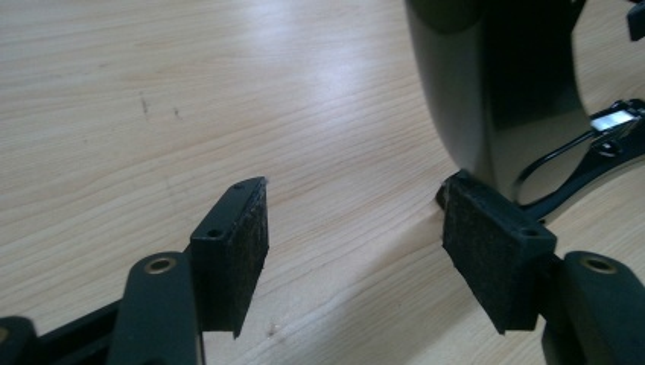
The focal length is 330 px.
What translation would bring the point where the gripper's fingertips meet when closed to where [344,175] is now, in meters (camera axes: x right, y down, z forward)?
(0.005, -0.012, 0.110)

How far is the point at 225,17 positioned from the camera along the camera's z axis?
365mm

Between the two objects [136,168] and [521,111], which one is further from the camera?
[136,168]

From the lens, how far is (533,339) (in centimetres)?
16.1

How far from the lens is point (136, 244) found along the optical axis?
0.596 feet

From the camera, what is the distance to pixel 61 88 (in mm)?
265

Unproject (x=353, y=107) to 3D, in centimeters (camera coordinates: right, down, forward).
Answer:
(2.5, -6.2, 27.3)

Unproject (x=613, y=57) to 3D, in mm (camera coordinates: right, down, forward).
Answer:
(317, -137, 358)

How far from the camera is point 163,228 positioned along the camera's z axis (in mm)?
189

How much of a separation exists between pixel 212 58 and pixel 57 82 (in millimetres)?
126

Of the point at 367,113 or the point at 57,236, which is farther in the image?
the point at 367,113

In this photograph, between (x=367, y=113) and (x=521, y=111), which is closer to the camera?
(x=521, y=111)

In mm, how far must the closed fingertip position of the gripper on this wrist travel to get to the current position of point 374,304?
79

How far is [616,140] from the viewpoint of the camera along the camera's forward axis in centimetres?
24.1

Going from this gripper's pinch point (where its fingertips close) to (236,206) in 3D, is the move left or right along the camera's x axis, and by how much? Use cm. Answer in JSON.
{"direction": "left", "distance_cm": 3.2}

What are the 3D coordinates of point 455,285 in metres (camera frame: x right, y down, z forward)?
(0.071, 0.056, 0.177)

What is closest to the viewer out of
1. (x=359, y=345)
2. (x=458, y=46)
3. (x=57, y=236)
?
(x=458, y=46)

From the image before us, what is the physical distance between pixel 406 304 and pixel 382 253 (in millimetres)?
31

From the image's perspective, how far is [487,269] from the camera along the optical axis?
0.08 metres

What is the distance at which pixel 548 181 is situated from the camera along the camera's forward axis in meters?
0.14

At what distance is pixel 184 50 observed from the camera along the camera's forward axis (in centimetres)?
31.4

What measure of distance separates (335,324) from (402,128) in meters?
0.16

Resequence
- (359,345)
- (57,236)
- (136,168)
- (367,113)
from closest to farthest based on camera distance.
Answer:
(359,345), (57,236), (136,168), (367,113)

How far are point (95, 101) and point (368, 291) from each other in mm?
252

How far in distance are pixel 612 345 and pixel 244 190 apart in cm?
8.2

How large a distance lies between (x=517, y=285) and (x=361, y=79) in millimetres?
257

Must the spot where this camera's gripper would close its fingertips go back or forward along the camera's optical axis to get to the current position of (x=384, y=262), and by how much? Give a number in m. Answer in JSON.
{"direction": "forward", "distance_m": 0.070}
